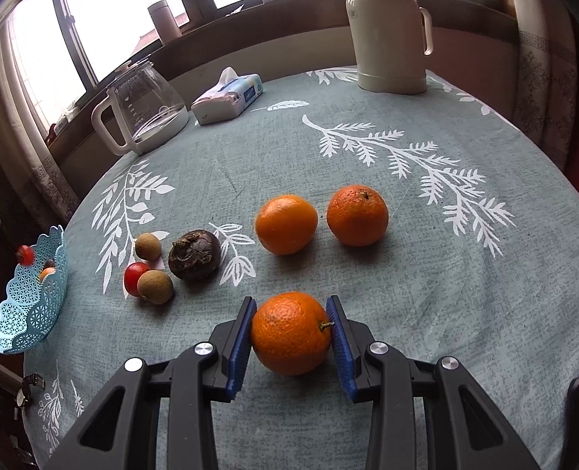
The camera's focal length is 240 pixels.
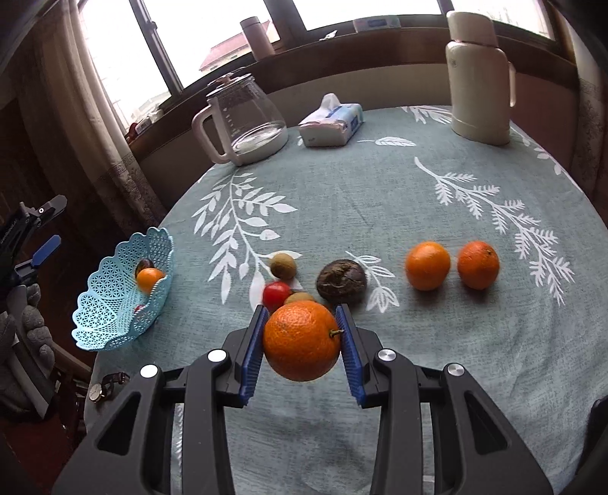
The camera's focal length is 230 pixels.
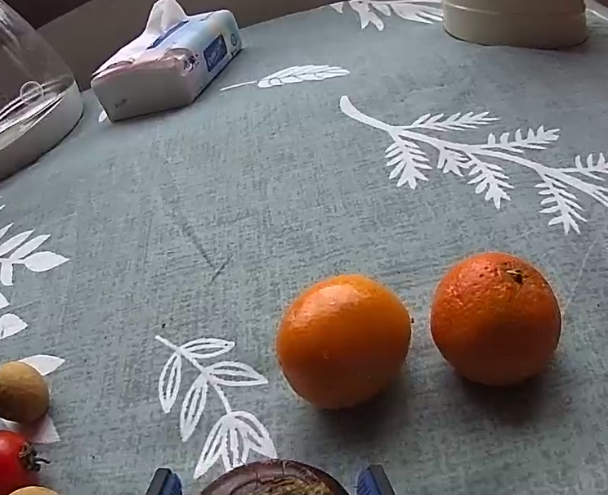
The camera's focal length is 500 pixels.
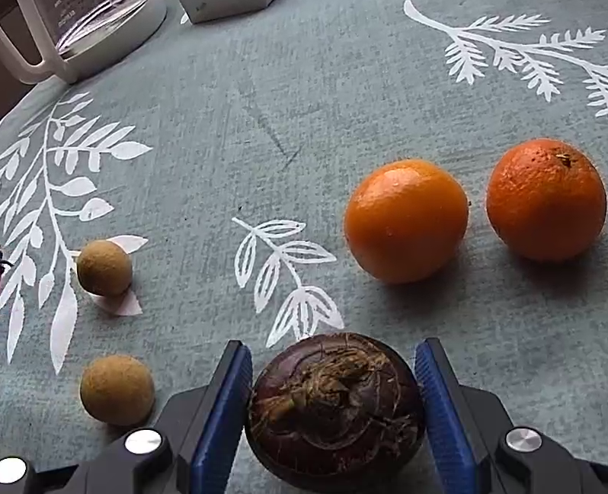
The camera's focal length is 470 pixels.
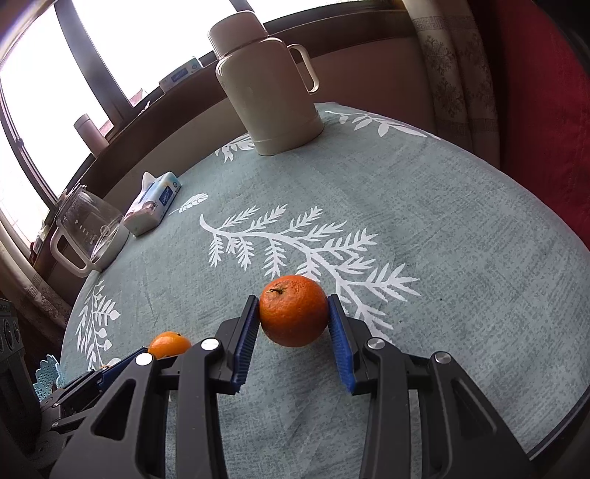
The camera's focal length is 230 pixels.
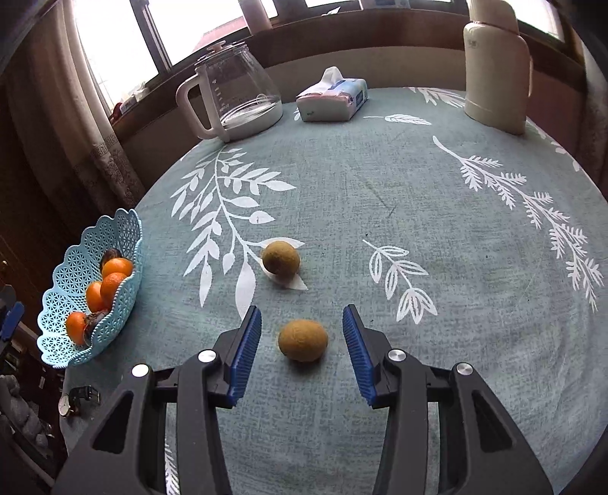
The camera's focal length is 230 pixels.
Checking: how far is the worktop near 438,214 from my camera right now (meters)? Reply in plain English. The distance from the camera to the worktop near 438,214 is 0.173 metres.
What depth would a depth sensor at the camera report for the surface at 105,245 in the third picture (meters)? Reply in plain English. The image puts the surface at 105,245 in the third picture at a depth of 0.261 metres.
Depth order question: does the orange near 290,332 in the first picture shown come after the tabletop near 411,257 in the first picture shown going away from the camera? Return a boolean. False
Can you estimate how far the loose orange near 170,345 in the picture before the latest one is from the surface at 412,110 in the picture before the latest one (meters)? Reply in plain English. The surface at 412,110 in the picture before the latest one and the loose orange near 170,345 in the picture before the latest one sit about 0.920 metres from each other.
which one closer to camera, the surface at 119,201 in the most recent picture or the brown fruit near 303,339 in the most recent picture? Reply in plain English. Depth-wise, of the surface at 119,201 in the most recent picture and the brown fruit near 303,339 in the most recent picture, the nearer is the brown fruit near 303,339 in the most recent picture.
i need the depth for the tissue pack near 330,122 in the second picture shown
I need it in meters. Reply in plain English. The camera depth at the tissue pack near 330,122 in the second picture shown is 0.377 metres.
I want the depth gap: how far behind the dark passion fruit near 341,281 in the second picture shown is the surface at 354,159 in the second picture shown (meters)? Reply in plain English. Seen from the camera, the surface at 354,159 in the second picture shown lies further off than the dark passion fruit near 341,281 in the second picture shown by about 0.150 metres.
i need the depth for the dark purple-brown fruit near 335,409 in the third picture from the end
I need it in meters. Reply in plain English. The estimated depth of the dark purple-brown fruit near 335,409 in the third picture from the end from the camera is 0.099 metres.
